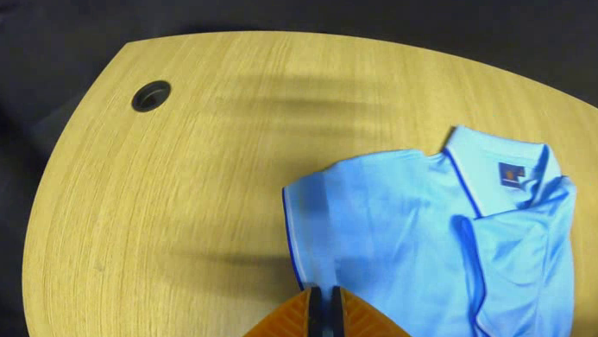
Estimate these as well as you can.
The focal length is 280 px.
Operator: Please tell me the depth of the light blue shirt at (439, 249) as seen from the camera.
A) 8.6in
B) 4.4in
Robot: A
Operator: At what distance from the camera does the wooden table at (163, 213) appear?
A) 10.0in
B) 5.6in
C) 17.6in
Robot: A
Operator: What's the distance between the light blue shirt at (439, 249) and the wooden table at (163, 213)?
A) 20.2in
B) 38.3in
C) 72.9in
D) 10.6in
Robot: D
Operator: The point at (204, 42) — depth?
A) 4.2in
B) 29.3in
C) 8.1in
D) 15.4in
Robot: D
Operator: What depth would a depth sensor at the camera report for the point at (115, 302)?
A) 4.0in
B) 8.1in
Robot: B
